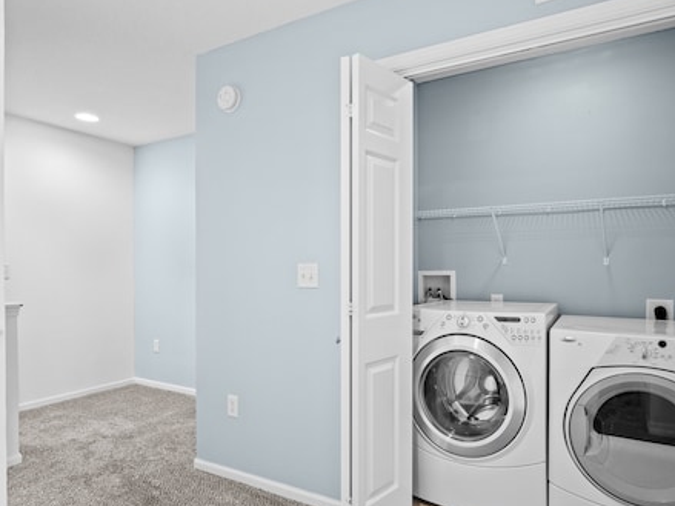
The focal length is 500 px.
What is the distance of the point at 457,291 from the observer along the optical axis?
10.2ft

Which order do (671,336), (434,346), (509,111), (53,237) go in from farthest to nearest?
(53,237), (509,111), (434,346), (671,336)

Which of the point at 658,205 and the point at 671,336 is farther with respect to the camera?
the point at 658,205

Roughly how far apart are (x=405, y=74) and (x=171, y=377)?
380cm

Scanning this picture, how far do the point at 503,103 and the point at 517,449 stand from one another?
195cm

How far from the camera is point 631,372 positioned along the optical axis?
195cm

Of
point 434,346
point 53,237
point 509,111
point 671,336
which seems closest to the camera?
point 671,336

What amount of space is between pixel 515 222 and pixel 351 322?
1.45 meters

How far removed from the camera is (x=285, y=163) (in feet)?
8.63

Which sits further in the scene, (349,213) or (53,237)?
(53,237)

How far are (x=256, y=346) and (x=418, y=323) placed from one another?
2.96 feet

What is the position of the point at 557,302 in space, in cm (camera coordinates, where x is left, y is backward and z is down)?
(-124, -279, 28)

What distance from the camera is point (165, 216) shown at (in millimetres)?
4967

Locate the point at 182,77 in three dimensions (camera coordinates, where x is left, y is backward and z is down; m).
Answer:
(1.03, -3.41, -1.16)

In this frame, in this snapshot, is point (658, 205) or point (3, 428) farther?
point (658, 205)

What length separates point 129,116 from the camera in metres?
4.20

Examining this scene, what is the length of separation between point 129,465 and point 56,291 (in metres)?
2.16

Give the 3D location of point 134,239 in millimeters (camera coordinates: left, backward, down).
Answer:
(2054, -5205, -137)

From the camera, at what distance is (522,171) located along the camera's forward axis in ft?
9.64

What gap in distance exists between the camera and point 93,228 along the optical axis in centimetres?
482

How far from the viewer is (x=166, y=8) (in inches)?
98.0

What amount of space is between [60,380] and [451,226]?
3663 millimetres

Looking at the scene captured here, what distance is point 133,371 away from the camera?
17.0 ft
